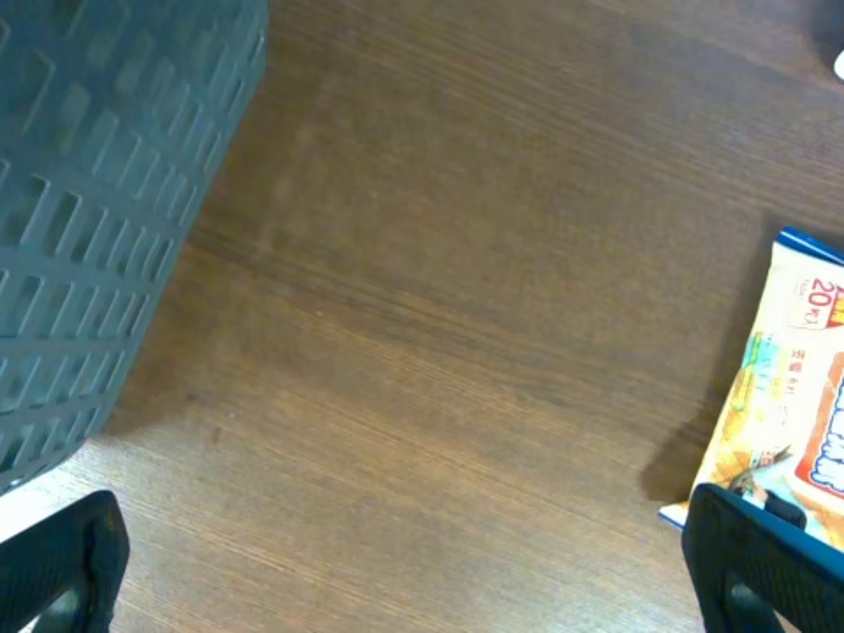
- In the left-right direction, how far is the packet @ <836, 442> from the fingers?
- 27.1 centimetres right.
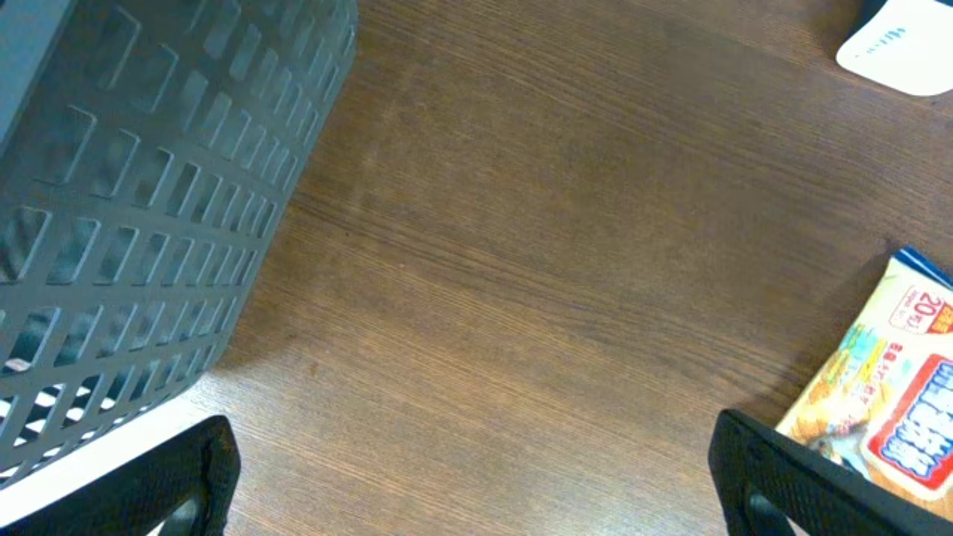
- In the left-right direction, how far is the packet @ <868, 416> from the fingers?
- 30.1 centimetres right.
